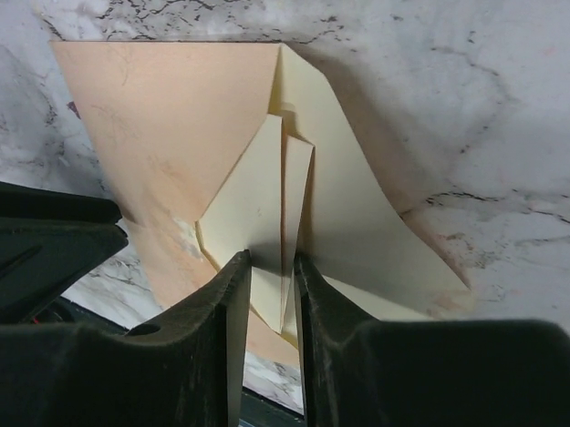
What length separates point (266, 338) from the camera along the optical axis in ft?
0.646

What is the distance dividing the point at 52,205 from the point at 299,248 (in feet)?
0.422

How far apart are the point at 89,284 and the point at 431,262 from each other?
0.283 m

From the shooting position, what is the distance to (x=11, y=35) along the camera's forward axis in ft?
0.509

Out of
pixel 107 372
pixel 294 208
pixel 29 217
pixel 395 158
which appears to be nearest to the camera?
pixel 107 372

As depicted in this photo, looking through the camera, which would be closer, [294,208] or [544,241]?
[544,241]

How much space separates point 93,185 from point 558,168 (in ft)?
0.675

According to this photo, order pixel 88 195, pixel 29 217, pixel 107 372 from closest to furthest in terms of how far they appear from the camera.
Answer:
pixel 107 372, pixel 29 217, pixel 88 195

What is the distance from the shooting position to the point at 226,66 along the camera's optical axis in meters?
0.112

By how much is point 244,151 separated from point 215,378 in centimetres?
7.5

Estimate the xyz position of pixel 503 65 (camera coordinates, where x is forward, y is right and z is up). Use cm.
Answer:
(8.0, 4.9, 3.4)

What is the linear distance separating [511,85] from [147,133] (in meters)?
0.127

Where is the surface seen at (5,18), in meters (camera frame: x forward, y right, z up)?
(0.150, -0.118, 0.082)

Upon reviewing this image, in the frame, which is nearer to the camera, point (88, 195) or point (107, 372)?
point (107, 372)

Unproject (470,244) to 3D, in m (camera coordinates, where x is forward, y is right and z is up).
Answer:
(0.109, 0.057, -0.010)

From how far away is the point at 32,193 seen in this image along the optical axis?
0.173m

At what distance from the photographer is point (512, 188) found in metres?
0.095

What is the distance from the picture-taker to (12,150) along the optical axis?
0.219 meters

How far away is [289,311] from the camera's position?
171 mm

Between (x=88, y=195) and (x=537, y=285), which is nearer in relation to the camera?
(x=537, y=285)

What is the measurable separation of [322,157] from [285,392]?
18.8cm

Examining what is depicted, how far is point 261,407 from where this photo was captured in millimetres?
278

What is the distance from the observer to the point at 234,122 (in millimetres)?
122
